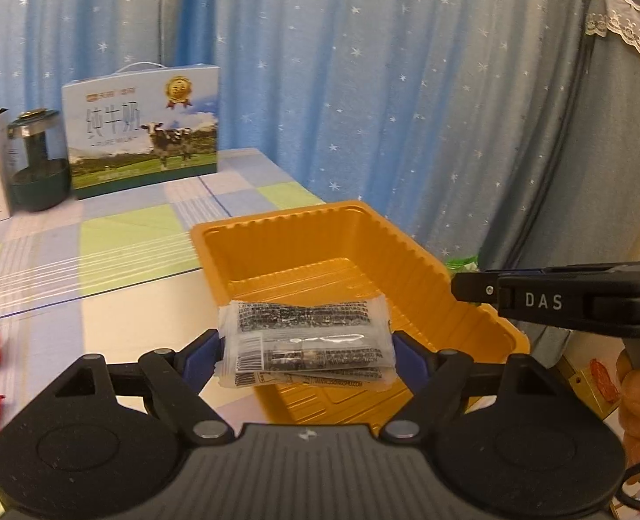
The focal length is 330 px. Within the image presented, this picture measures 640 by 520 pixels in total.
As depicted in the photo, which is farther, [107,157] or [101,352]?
[107,157]

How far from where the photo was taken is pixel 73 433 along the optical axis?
0.05 m

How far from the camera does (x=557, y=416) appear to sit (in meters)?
0.05

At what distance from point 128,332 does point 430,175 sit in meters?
0.99

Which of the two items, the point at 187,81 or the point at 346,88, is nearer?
the point at 187,81

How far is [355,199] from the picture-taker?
93.2 cm

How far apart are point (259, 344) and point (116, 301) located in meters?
0.25

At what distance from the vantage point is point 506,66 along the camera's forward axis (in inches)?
29.43

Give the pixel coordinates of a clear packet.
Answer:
(307,342)

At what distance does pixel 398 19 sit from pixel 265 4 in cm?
33.5

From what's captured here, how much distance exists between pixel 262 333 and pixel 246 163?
1.857ft

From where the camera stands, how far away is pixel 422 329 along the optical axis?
32.2 centimetres

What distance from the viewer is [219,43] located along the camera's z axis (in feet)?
1.87

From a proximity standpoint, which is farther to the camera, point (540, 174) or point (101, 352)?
point (540, 174)

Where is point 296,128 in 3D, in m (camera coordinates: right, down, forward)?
(-0.058, -0.328, 0.774)

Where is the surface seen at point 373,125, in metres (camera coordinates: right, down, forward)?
(0.143, -0.354, 0.810)

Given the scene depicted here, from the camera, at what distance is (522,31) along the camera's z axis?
0.66 m

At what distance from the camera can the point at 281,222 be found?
13.87 inches
